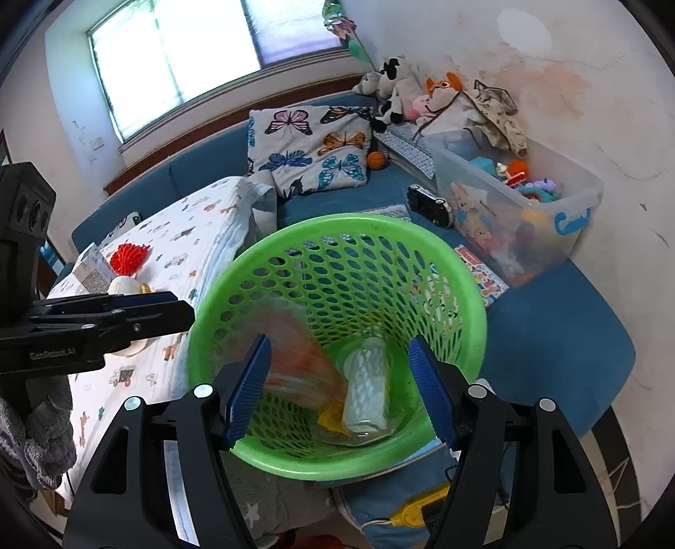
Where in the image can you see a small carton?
(91,270)

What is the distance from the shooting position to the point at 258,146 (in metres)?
1.06

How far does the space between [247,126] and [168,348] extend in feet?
3.91

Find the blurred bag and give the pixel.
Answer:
[295, 363]

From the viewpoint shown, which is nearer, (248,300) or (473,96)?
(248,300)

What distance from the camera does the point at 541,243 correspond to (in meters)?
0.41

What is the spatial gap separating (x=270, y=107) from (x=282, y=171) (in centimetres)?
58.4

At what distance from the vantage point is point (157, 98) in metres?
1.33

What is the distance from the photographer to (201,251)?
341mm

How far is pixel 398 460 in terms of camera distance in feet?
0.41

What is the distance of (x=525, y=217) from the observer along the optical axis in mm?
387

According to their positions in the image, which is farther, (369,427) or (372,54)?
(372,54)

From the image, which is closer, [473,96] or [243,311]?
[243,311]

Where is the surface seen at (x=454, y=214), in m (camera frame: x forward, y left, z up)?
(0.652, -0.314, 0.159)

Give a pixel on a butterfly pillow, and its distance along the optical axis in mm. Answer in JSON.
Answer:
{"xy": [308, 148], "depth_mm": 1057}

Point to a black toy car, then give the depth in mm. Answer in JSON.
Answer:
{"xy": [430, 205], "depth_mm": 705}

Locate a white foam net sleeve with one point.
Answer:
(366, 384)

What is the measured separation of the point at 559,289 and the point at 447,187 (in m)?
0.40

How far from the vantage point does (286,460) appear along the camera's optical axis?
0.14m

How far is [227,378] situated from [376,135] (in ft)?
4.10

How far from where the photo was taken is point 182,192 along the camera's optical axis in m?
1.18

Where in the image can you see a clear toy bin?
(582, 190)

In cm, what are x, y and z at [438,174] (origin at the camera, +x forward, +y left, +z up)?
(65.6, -27.6, 27.5)
